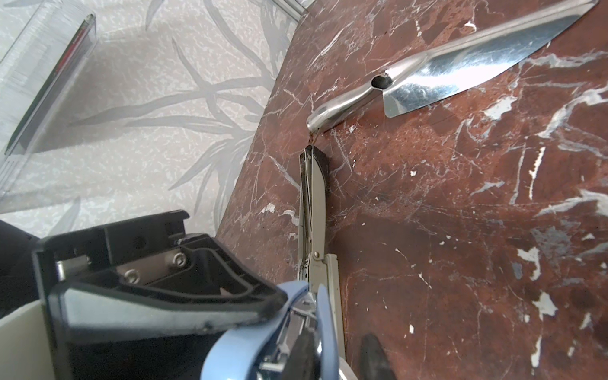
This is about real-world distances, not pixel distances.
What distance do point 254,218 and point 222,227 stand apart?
0.145 metres

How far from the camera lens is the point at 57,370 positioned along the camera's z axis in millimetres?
132

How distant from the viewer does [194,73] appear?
2.220ft

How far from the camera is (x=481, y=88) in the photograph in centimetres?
21.4

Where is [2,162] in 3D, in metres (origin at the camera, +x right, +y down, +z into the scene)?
(-0.455, -0.041, 0.492)

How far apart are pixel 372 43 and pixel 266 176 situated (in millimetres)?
270

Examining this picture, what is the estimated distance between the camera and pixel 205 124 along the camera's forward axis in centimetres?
69.0

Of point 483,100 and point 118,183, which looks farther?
point 118,183

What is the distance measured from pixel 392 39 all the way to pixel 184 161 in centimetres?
50.8

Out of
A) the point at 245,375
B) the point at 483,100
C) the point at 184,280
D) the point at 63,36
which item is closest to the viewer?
the point at 245,375

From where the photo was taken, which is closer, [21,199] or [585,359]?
[585,359]

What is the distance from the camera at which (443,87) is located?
237 mm

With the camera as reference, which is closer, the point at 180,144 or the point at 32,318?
the point at 32,318

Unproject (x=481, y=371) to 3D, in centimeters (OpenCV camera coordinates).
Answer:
(9.8, 9.4, 15.5)

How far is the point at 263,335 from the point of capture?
0.324ft

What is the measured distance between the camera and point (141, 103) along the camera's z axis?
0.632 meters

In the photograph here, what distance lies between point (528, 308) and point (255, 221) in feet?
1.312

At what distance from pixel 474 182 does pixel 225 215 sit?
1.728ft

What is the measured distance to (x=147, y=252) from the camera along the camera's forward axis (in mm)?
157

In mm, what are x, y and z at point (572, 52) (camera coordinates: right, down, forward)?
(170, -81, 166)

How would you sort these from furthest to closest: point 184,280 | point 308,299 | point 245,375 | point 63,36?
point 63,36
point 184,280
point 308,299
point 245,375

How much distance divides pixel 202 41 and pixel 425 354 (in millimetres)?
717

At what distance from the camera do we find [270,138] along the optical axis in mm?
580
